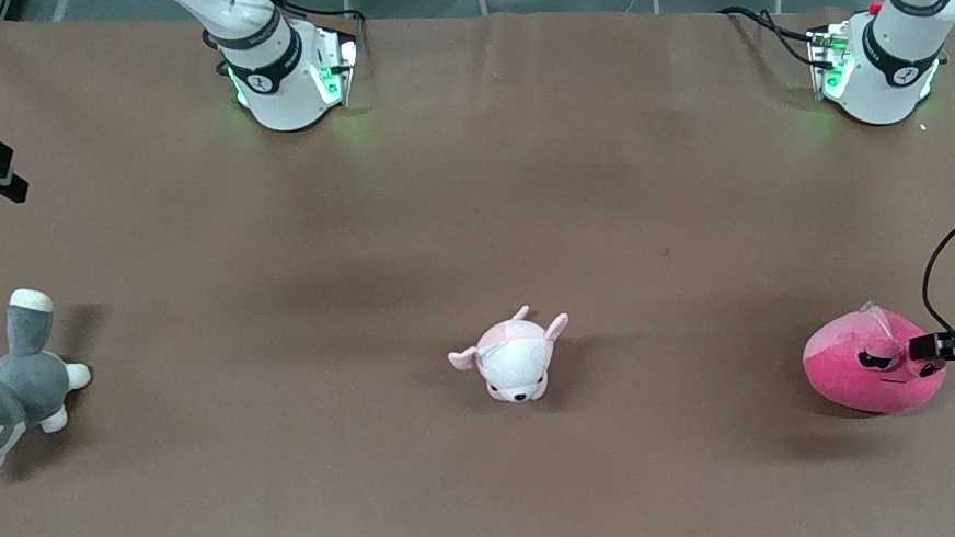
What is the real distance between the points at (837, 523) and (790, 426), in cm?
15.1
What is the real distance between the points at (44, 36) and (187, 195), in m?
0.492
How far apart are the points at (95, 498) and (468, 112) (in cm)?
85.8
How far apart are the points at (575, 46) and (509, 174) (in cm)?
29.4
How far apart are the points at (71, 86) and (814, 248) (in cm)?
137.6
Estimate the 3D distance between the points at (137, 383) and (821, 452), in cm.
105.9
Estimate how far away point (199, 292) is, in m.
1.185
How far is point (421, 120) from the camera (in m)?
1.299
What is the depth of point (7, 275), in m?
1.198
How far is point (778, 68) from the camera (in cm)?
132.8
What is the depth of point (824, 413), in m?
1.094
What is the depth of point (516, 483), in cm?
106.6
